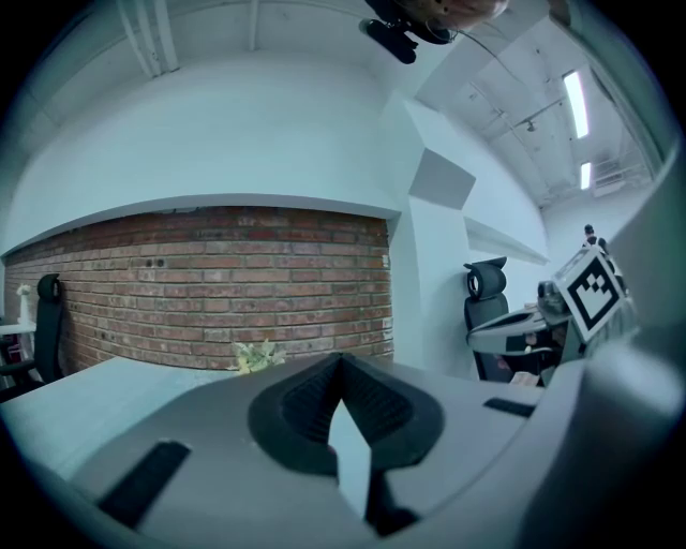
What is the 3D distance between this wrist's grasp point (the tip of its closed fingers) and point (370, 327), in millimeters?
657

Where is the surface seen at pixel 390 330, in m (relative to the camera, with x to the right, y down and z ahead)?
(0.238, 0.284, 0.759)

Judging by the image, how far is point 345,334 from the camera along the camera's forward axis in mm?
684

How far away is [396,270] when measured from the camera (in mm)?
753

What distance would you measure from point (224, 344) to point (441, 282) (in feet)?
3.061

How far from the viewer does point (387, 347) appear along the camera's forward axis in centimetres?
74.2

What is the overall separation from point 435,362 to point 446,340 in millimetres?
111

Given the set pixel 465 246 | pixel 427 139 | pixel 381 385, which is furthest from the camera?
pixel 465 246

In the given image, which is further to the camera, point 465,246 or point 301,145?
point 465,246

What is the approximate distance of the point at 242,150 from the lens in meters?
0.491

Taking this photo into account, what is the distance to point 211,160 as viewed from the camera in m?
0.448

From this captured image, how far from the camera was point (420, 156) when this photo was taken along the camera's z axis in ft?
1.760

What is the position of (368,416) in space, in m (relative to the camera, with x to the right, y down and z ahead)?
(0.014, 0.080, 0.073)

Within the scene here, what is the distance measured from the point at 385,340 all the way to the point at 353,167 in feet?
2.681

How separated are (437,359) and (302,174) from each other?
954mm

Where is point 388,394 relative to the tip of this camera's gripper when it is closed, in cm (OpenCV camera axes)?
(1.3, 0.2, -4.7)

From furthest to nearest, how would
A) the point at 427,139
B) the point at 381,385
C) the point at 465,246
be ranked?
the point at 465,246 > the point at 427,139 > the point at 381,385

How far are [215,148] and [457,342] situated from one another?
1364 mm

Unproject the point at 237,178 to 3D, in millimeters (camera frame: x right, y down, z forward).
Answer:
(-384, -348, 478)

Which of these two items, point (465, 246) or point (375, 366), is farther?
point (465, 246)

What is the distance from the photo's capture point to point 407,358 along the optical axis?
2.153 feet

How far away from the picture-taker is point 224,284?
21.72 inches

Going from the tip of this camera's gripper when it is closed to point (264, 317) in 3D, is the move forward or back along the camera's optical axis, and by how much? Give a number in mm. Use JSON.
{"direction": "forward", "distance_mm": 477}

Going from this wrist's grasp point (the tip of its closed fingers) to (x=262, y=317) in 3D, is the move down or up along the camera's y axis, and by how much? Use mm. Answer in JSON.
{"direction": "down", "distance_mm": 121}

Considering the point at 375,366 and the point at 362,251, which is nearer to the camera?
the point at 375,366

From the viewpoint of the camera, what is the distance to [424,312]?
23.60 inches

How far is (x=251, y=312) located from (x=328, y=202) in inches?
20.85
